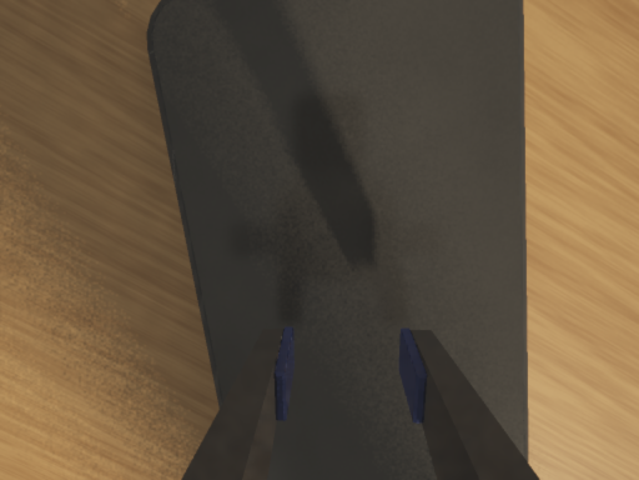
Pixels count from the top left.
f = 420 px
**Question:** How far does the phone @ (352, 206) sit from the spot at (18, 226), in centimeters?
**Answer:** 8.2 cm.

**Question:** dist the spot at (615, 216) to the spot at (628, 380), in centimeters?
**Answer:** 4.4 cm.

**Question:** the depth at the spot at (157, 404), in centimeters?
**Answer:** 11.5 cm.

**Question:** How much distance separates the camera from the spot at (615, 216), in centimeters?
**Answer:** 10.1 cm.

**Question:** Guess how far the phone @ (352, 206) is from the lens. Measure in centimeters.
**Answer:** 9.3 cm.

**Question:** Estimate the distance between the camera and the spot at (18, 226). Measure in centimeters.
**Answer:** 10.4 cm.

**Question:** How far away from the viewer does the spot at (124, 106) sit, in centimeters?
**Answer:** 9.7 cm.

